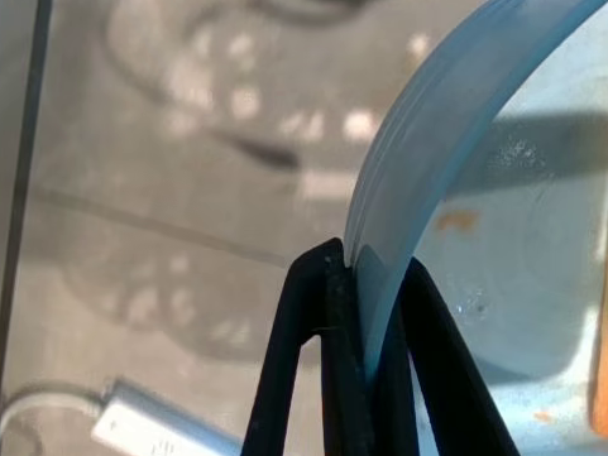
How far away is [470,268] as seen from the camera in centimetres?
15.3

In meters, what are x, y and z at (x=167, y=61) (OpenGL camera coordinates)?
(-0.104, 0.125, -0.638)

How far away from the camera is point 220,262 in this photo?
0.718m

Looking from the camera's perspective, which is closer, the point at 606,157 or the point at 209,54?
the point at 606,157

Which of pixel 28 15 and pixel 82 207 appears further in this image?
pixel 82 207

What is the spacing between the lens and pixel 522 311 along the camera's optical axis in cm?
15.7

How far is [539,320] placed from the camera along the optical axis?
6.23 inches

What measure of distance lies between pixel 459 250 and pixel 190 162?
541mm

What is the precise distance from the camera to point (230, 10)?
0.619m

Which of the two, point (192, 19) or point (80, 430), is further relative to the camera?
point (80, 430)

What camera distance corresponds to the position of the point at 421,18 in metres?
0.618

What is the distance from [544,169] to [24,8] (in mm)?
472

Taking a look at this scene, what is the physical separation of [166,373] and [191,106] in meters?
0.265

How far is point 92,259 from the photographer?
2.367ft

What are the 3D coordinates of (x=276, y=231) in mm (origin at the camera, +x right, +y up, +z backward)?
(-24, -4, -703)

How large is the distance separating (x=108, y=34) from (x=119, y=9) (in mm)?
21

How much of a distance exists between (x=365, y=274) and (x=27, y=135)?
60.8 cm

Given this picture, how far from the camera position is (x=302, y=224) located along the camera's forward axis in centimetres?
69.9

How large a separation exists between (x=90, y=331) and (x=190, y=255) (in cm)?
12.8

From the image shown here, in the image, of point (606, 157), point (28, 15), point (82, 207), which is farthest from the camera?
point (82, 207)

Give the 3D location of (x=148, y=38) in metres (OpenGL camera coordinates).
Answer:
(-0.117, 0.140, -0.631)

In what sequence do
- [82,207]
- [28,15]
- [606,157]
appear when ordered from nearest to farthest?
[606,157] < [28,15] < [82,207]

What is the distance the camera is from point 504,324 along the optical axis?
0.158 meters
